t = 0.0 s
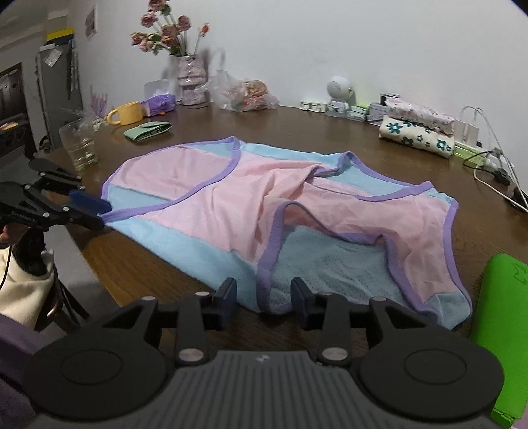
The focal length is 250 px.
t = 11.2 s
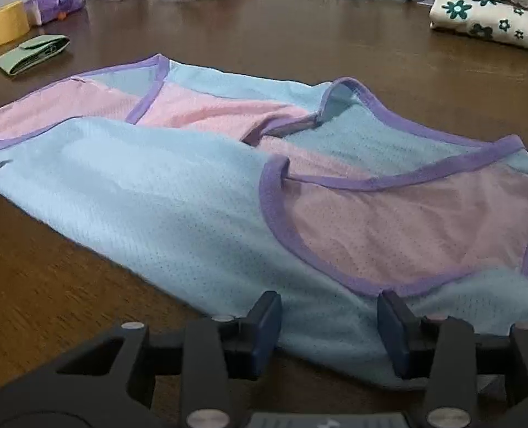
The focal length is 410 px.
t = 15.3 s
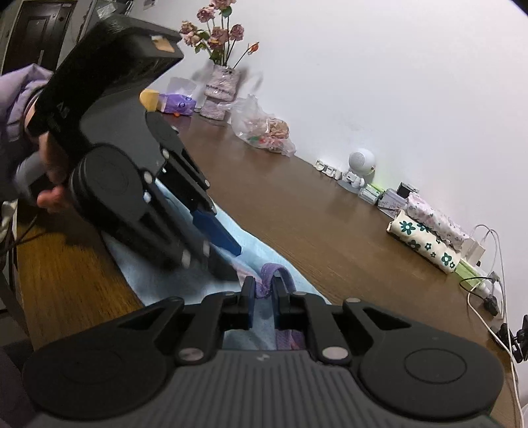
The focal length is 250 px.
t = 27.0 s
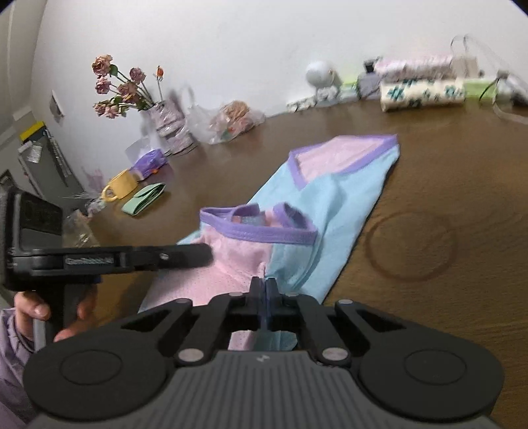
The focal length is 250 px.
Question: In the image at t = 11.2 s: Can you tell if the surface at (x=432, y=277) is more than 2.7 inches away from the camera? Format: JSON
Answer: {"answer": true}

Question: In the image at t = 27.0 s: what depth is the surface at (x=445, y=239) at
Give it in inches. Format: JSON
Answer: {"answer_in": 6.1}

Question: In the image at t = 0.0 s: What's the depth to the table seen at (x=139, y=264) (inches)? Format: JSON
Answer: {"answer_in": 8.1}

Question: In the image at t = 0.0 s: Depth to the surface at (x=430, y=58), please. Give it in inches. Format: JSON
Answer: {"answer_in": 18.4}

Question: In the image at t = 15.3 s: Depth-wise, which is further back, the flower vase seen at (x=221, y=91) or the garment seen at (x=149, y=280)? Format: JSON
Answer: {"answer": "flower vase"}

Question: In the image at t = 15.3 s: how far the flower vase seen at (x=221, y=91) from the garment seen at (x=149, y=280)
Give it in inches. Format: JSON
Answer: {"answer_in": 37.8}

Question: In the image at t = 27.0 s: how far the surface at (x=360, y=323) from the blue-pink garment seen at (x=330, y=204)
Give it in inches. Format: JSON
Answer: {"answer_in": 6.6}

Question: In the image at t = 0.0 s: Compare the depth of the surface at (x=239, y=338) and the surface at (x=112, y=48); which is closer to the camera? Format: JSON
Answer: {"answer": "surface at (x=239, y=338)"}

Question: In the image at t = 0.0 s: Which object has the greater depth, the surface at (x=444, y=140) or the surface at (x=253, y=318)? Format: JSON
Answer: {"answer": "surface at (x=444, y=140)"}

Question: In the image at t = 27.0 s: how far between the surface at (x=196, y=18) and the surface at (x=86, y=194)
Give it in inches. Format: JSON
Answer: {"answer_in": 102.0}

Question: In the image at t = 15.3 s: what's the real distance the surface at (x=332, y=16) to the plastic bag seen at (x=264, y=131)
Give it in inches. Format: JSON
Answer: {"answer_in": 21.4}

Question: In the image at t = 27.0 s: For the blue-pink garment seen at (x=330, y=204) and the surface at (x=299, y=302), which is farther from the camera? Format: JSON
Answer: {"answer": "blue-pink garment seen at (x=330, y=204)"}

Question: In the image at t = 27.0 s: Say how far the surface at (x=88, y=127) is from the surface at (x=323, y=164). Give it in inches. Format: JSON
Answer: {"answer_in": 81.1}

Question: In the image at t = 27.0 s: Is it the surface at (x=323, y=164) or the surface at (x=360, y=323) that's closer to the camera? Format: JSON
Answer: {"answer": "surface at (x=360, y=323)"}

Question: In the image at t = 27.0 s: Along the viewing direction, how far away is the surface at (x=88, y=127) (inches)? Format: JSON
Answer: {"answer_in": 60.0}

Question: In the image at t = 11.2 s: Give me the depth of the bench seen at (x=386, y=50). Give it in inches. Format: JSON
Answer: {"answer_in": 16.2}

